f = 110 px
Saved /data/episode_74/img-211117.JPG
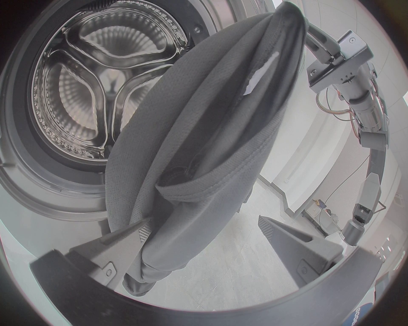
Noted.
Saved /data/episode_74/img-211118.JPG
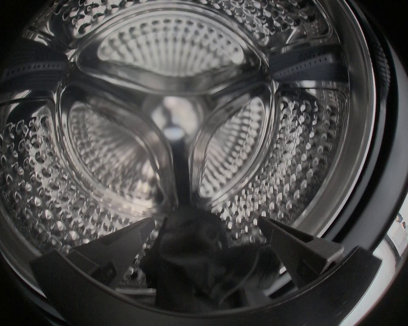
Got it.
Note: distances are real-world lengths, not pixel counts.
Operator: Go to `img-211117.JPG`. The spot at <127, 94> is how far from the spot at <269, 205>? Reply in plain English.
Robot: That's roughly 173.7 cm.
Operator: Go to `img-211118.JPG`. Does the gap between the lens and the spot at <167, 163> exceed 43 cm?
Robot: No
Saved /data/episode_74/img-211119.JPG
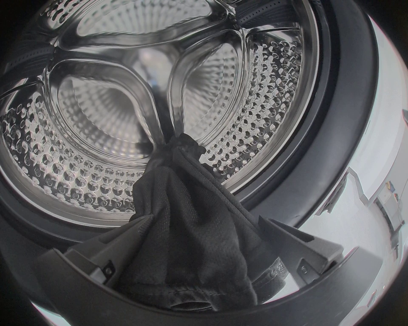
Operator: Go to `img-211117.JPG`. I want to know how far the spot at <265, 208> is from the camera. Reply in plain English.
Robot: I'd estimate 117.9 cm.
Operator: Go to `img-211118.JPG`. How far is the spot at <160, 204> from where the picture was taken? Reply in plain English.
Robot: The depth is 24.9 cm.
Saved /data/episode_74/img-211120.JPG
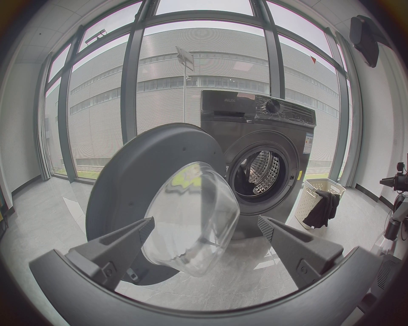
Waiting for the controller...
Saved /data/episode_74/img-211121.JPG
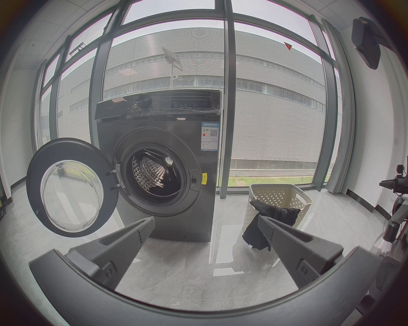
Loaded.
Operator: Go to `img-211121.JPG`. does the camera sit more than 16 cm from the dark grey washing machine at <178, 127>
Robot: Yes
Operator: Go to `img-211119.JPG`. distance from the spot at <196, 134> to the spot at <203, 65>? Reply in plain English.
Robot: approx 17.8 cm
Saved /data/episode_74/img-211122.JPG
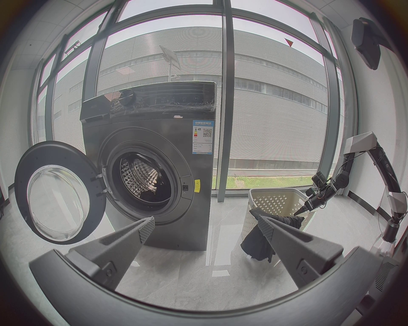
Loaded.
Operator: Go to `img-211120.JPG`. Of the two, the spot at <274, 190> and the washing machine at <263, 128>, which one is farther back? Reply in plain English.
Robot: The spot at <274, 190> sits farther back.
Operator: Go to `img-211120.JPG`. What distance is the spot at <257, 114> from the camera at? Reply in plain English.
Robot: Looks like 38.6 cm.
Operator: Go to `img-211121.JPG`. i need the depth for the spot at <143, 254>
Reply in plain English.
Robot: The camera is 49.4 cm from the spot at <143, 254>.
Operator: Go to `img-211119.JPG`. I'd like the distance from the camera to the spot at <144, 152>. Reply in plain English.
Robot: The camera is 26.4 cm from the spot at <144, 152>.
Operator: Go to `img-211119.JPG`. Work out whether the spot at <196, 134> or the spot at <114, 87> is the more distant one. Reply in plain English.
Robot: The more distant is the spot at <196, 134>.
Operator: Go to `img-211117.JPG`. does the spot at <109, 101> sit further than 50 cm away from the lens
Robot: No
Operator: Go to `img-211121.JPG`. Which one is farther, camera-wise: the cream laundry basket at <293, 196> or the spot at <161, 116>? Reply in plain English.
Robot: Farther: the cream laundry basket at <293, 196>
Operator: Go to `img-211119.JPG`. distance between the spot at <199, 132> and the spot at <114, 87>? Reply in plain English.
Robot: Roughly 23.3 cm.
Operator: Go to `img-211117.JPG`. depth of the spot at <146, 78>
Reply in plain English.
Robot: Roughly 28.7 cm from the viewpoint.
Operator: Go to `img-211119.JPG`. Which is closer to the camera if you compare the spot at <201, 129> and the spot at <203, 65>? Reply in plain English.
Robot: That's the spot at <203, 65>.
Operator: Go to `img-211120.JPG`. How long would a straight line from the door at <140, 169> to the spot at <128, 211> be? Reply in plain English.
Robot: ~6.3 cm
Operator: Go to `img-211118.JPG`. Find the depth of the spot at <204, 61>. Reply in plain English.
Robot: 14.5 cm, roughly.
